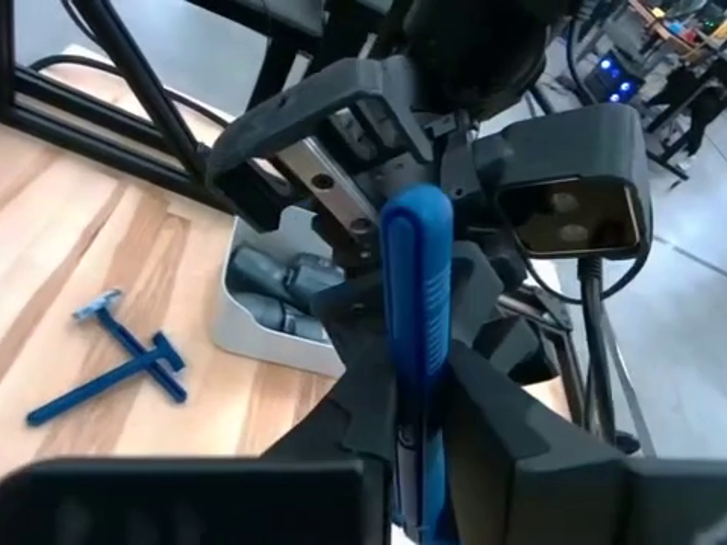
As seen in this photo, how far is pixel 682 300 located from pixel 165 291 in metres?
3.333

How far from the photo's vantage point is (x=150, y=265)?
1.540ft

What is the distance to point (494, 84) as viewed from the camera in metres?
0.198

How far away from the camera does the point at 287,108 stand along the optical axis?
0.409 ft

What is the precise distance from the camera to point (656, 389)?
228.7 centimetres

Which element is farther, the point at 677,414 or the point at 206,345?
the point at 677,414

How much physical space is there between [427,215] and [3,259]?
0.457m

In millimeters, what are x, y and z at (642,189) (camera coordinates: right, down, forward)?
(91, -27, 158)

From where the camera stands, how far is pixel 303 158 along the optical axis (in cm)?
12.8

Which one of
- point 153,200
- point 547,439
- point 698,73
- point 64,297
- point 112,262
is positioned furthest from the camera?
point 698,73

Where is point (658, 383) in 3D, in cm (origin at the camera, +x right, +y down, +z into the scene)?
(142.4, 53.8, 232.9)

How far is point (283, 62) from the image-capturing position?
0.888 metres

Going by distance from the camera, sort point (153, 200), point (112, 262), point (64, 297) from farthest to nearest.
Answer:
point (153, 200) > point (112, 262) > point (64, 297)

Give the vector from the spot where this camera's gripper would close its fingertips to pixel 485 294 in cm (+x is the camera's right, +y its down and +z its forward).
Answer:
(2.5, -1.2, 4.1)

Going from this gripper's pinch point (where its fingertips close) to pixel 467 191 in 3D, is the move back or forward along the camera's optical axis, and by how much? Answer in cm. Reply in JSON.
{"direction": "forward", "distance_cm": 5.2}

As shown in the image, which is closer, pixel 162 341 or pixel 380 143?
pixel 380 143

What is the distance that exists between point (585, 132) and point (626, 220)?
0.032m

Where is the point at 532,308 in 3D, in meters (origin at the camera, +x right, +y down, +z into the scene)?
(0.241, 0.051, 0.696)

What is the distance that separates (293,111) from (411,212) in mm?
64

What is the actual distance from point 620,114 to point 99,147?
1.666 ft

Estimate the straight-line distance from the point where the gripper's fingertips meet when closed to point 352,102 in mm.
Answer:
63

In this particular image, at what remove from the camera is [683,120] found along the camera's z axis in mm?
4331

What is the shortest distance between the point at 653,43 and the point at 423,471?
5.605 metres

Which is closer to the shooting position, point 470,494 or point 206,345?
point 470,494

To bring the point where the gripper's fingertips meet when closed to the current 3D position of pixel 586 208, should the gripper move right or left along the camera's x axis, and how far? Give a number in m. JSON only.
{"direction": "right", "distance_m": 0.062}

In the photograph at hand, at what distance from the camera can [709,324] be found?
294.9 cm

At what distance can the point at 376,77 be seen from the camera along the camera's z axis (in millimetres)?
119
